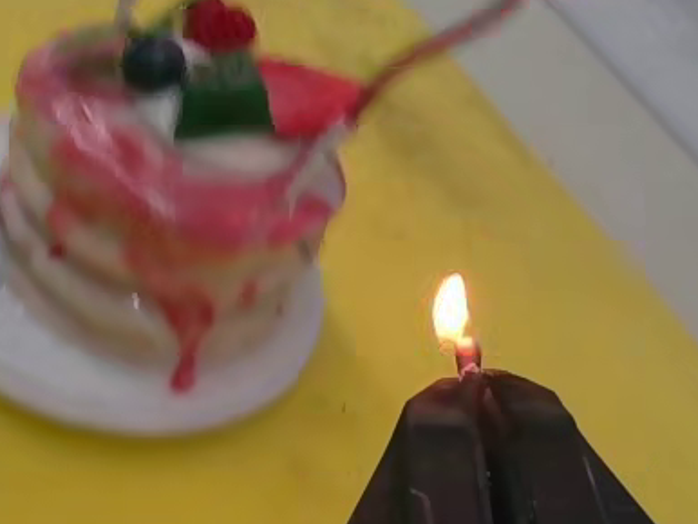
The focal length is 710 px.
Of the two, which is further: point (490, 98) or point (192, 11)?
point (490, 98)

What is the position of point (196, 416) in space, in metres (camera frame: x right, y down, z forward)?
(-0.041, 0.042, 0.193)

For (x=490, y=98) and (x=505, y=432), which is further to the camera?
(x=490, y=98)

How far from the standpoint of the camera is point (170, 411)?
19.0 centimetres

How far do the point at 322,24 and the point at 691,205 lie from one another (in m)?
0.31

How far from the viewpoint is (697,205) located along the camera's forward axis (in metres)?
0.53

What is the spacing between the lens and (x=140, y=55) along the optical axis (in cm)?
16.9

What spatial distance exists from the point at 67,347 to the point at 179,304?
0.03 m

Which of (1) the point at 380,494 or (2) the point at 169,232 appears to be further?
(2) the point at 169,232

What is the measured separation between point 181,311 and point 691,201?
463 mm

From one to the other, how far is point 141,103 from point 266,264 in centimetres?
4.7

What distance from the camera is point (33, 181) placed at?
6.82 inches

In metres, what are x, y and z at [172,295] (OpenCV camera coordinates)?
(-0.043, 0.009, 0.177)

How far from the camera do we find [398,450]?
0.08 meters

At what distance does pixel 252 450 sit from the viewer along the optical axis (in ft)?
0.67

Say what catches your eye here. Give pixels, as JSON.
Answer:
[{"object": "match", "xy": [469, 356]}]

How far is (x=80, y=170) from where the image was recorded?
0.16m

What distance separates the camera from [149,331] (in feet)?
0.60
